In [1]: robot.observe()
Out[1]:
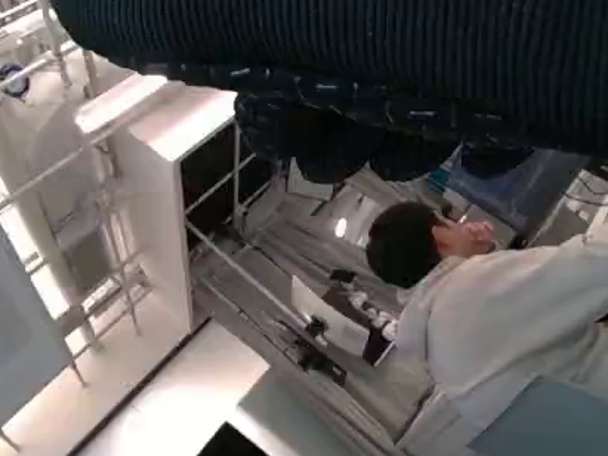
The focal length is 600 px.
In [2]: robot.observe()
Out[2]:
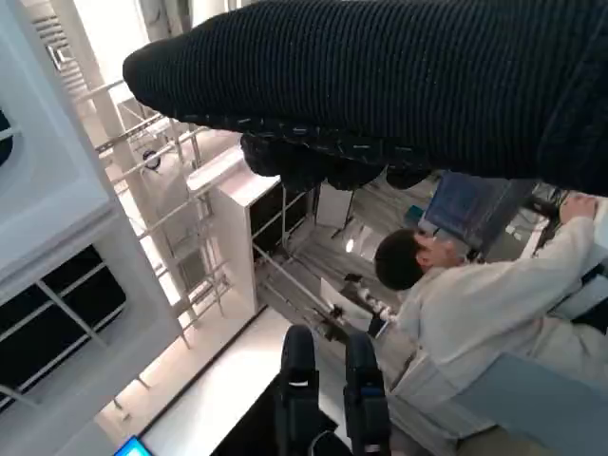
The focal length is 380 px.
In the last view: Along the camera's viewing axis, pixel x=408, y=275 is 50.4 inches out.
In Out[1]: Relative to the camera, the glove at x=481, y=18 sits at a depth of 2.5 inches.
